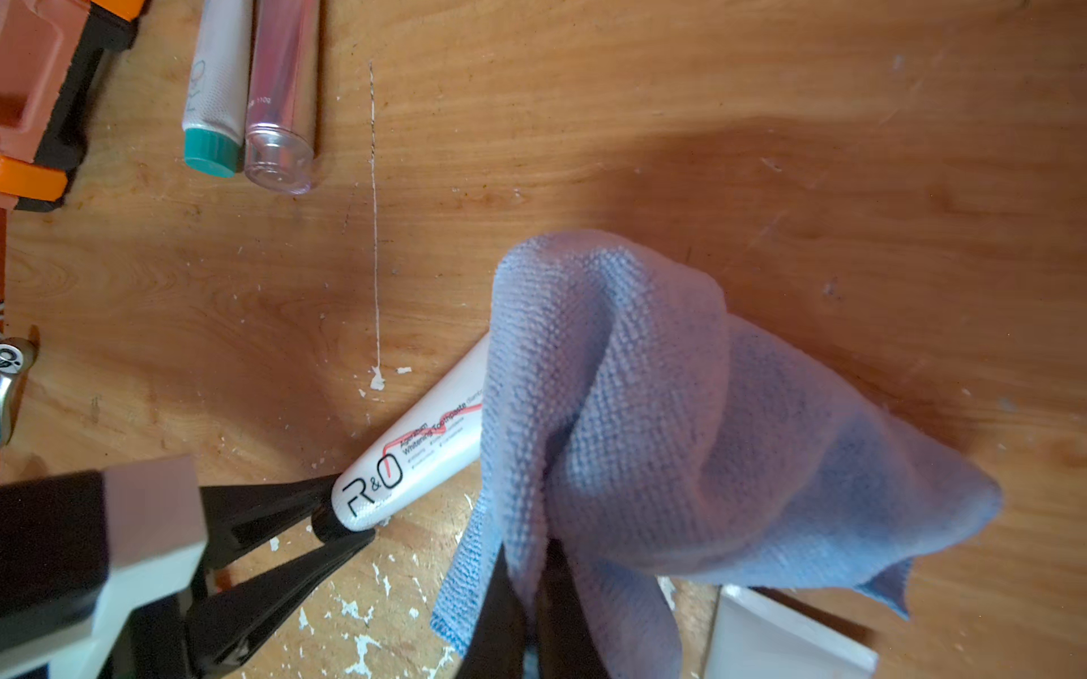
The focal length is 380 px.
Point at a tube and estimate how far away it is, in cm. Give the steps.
Location: (428, 446)
Edge pixels: (393, 425), (445, 479)
Size in the image = √((445 − 393)² + (479 − 425)²) = 75 px
True size ≈ 3.7 cm
Distance from the camera = focal length × true size ÷ size in the image = 380 × 3.7 ÷ 75 = 18.7 cm
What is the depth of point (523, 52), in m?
0.19
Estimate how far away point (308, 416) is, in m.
0.25
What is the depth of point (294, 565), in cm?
17.5
